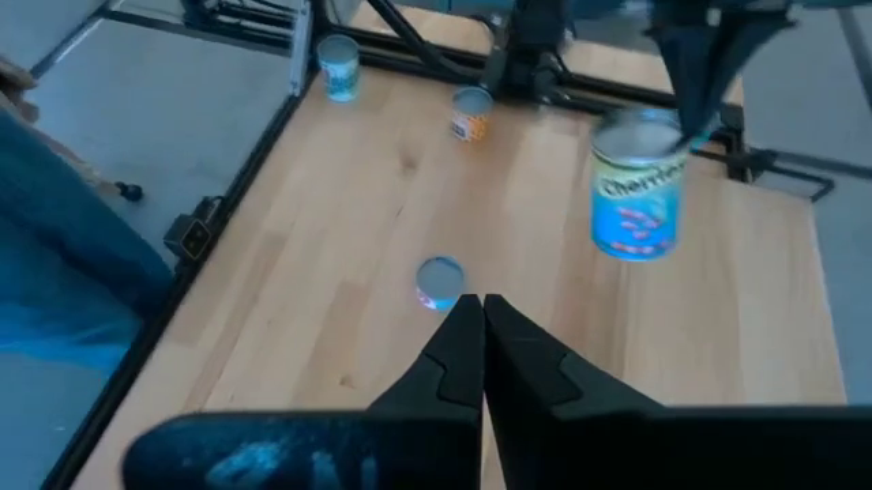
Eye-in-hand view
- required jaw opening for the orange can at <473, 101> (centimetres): 5.3
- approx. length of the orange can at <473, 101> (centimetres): 8.3
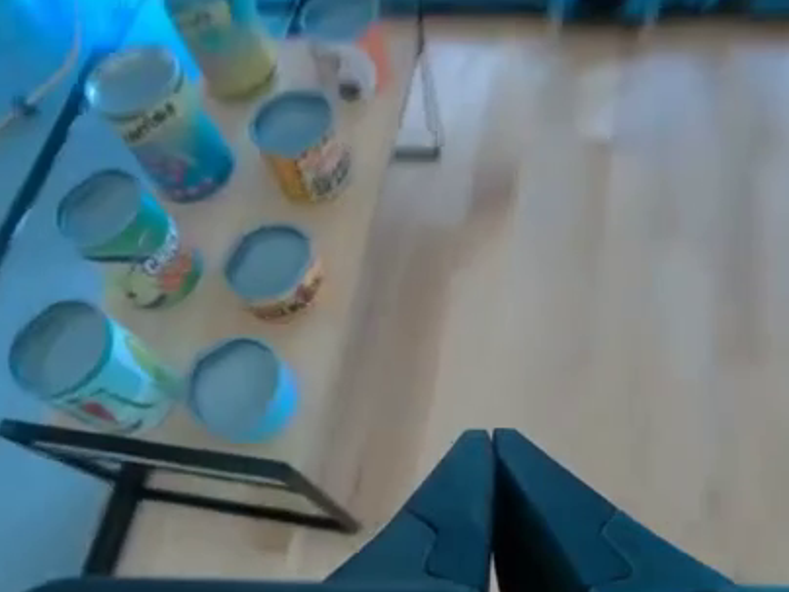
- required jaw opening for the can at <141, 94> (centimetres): 6.1
